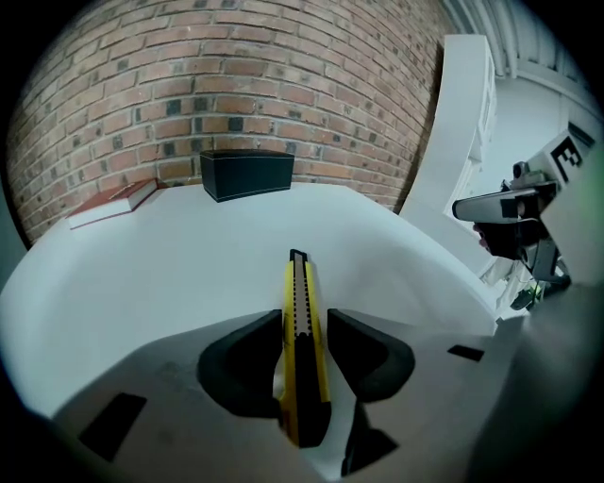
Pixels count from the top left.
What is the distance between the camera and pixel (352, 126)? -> 44 cm
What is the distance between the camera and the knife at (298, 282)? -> 12 cm
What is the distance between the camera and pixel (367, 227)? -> 27 cm
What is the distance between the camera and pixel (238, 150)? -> 29 cm
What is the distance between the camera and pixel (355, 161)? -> 54 cm
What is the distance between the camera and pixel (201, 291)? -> 11 cm
